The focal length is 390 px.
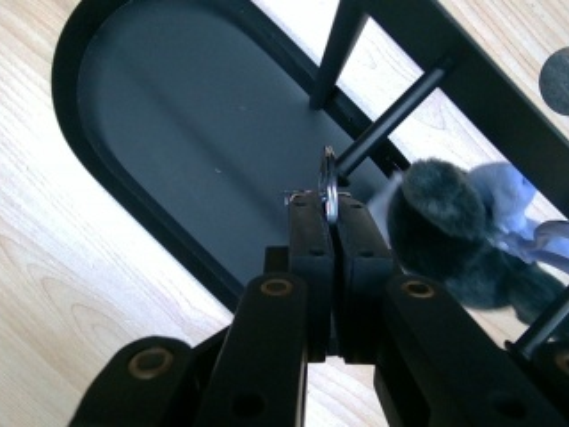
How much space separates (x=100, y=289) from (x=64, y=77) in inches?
6.11

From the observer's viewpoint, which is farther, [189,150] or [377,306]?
[189,150]

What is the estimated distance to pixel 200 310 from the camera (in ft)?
0.948

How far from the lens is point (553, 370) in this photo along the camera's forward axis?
55 mm

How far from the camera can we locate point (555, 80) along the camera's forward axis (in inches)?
10.80

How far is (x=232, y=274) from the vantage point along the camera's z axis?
0.285 metres

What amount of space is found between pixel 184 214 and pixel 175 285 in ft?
0.176

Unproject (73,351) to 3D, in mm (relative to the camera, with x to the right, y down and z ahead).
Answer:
(-159, 104, 293)

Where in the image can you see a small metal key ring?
[328,187]

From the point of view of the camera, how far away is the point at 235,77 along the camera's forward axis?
0.900 ft

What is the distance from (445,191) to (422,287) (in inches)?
2.45

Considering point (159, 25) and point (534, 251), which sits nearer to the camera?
point (534, 251)

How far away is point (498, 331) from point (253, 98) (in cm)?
25.1

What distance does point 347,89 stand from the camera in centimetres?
27.8

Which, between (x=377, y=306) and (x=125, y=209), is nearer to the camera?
(x=377, y=306)

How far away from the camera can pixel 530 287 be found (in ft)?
0.405

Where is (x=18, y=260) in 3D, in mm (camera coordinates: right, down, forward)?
(-197, 35, 289)

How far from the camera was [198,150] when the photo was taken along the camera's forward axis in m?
0.279
